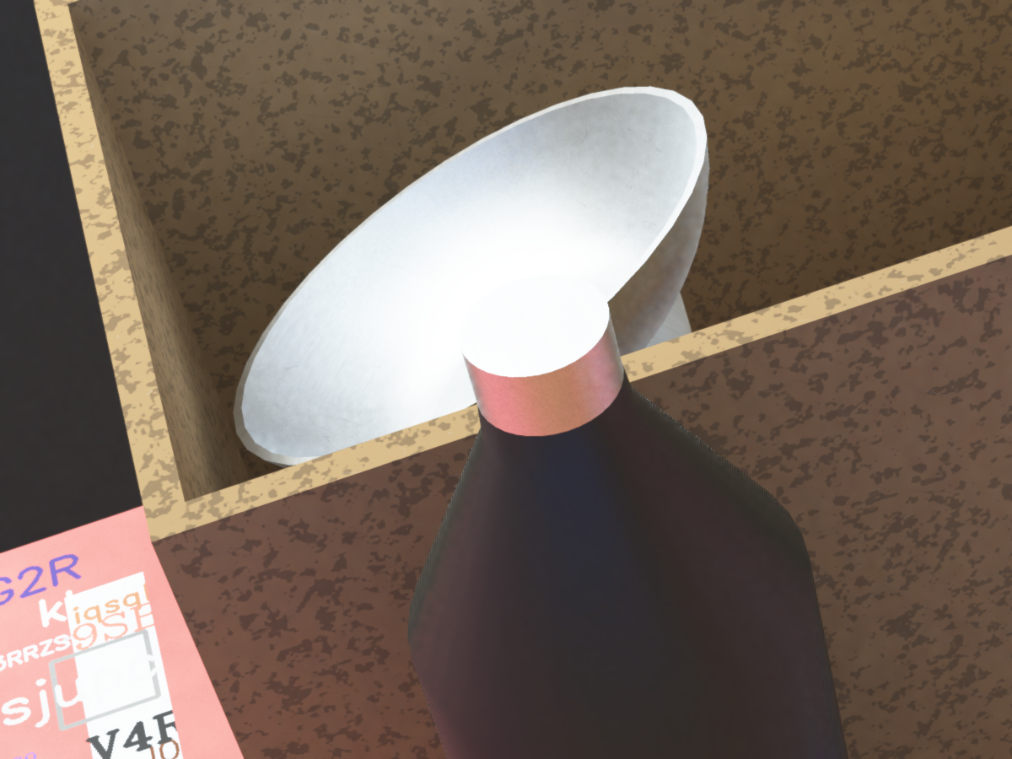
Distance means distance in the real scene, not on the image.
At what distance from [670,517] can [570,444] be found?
28 millimetres

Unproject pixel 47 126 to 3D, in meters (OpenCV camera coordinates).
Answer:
(-0.219, -0.121, 1.265)

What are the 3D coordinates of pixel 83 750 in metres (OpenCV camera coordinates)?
(-0.142, 0.125, 0.889)

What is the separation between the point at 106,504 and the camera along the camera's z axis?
1417mm

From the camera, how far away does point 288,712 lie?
2.216ft

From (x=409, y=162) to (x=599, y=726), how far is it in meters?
0.384

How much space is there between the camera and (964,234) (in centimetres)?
96.7

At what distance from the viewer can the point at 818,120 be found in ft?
3.013

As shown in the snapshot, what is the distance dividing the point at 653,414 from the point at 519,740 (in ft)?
0.237

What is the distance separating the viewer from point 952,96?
926 mm

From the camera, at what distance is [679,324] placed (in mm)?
827

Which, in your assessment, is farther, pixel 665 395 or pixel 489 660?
pixel 665 395

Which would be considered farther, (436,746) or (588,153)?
(588,153)

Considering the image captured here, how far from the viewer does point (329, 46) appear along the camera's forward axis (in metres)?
0.851

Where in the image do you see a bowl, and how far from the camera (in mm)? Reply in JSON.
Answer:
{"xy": [469, 242], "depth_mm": 829}

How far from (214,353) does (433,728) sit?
258 mm

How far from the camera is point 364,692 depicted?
0.678 m

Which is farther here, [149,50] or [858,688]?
[149,50]
